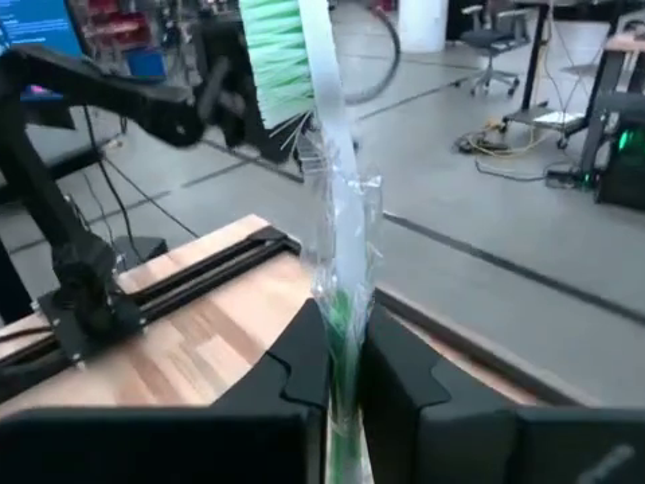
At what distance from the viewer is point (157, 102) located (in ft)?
1.54

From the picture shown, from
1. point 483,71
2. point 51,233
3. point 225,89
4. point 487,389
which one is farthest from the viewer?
point 483,71

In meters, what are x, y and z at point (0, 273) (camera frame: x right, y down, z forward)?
(-0.722, 0.071, 0.933)

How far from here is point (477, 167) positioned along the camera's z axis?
3292 millimetres

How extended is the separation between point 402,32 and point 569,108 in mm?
3059

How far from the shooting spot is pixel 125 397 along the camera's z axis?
592 mm

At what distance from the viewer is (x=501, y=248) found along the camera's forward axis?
2.41 meters

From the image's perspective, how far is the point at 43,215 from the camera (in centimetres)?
56.9

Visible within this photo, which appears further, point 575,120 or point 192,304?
point 575,120

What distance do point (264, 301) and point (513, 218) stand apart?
90.29 inches

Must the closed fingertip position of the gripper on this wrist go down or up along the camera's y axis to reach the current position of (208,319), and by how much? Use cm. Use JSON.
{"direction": "down", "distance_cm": 11.1}

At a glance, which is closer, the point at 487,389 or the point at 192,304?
the point at 487,389

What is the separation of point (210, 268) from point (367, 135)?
133.13 inches

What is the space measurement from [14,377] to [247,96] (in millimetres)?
529

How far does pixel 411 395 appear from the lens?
62 millimetres

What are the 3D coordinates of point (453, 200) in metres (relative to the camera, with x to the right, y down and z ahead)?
(0.848, -0.267, 2.880)

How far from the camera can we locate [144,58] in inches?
221.81

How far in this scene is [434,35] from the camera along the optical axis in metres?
5.92

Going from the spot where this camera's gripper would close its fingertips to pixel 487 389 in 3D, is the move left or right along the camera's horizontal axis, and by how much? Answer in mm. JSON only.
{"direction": "right", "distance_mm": 19}

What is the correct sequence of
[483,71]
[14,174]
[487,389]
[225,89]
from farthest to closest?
1. [483,71]
2. [14,174]
3. [225,89]
4. [487,389]

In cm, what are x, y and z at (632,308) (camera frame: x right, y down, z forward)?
(135.6, 29.2, 196.6)

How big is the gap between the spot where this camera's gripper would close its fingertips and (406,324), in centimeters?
60.1

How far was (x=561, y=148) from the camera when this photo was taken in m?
3.48

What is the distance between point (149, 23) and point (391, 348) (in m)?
6.61

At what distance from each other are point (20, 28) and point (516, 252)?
2.29 meters

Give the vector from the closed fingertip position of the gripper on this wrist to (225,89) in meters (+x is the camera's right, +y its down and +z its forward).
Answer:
(-0.092, -0.154, 0.273)
